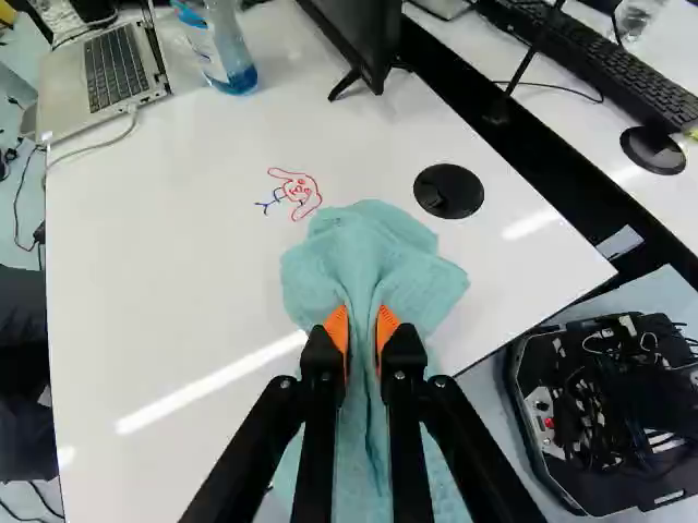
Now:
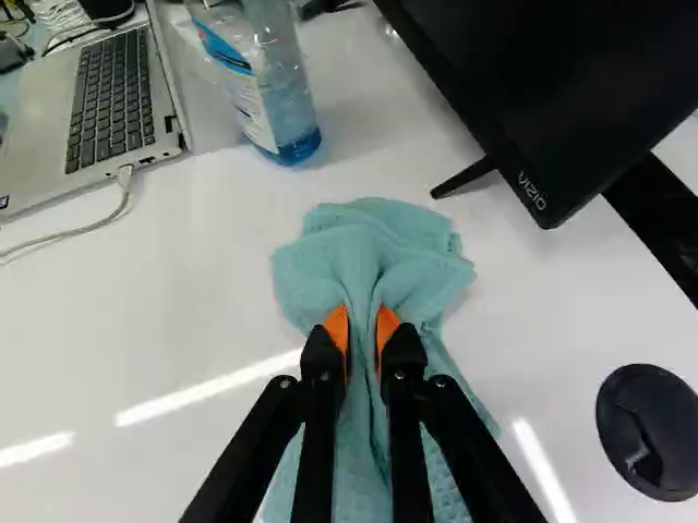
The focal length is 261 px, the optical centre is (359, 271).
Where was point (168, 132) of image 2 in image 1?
[157, 82]
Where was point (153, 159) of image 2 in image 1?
[149, 99]
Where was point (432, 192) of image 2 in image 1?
[329, 97]
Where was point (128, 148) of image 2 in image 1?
[131, 94]
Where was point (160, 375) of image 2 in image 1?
[169, 201]
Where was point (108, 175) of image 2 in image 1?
[120, 111]
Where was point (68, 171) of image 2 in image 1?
[92, 111]
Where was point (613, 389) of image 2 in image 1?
[424, 176]
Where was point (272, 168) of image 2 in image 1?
[227, 98]
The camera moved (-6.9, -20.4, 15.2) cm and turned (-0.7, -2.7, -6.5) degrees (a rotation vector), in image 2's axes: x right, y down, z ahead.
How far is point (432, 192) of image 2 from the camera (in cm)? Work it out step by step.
Same point in image 1: (329, 97)
Lens distortion: small
With the camera's turn undone = (329, 97) rotated by (0.7, 2.7, 6.5) degrees = (361, 91)
Parallax in y = 91 − 192 = -101 px
Pixels from centre = 91 − 271 = -180 px
Depth = (focal length × move down − pixels from centre × move ahead) ÷ parallax = (261 × (-20.4) − (-180) × 15.2) ÷ (-101) = (-5324.4 − (-2736)) ÷ (-101) = -2588.4 ÷ (-101) = 25.6 cm
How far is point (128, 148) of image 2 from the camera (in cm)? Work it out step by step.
Same point in image 1: (131, 94)
Lens distortion: too large to triangulate
Depth ≈ 27.7 cm
